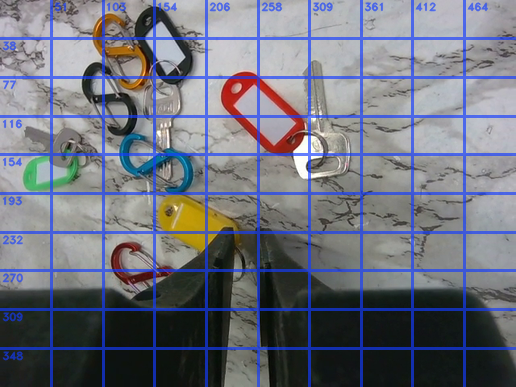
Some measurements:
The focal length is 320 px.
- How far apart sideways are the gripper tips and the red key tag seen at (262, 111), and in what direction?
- 0.9 centimetres to the right.
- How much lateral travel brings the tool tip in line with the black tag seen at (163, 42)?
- 4.3 centimetres to the left.
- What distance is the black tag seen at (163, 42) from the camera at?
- About 16.9 centimetres.
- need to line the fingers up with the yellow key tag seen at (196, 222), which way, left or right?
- Left.
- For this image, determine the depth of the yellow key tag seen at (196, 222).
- About 16.0 centimetres.
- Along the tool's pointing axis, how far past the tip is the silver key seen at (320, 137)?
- About 2.7 centimetres.
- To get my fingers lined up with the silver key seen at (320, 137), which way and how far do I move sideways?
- 3.4 centimetres to the right.
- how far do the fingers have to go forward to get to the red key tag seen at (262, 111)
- About 4.4 centimetres.
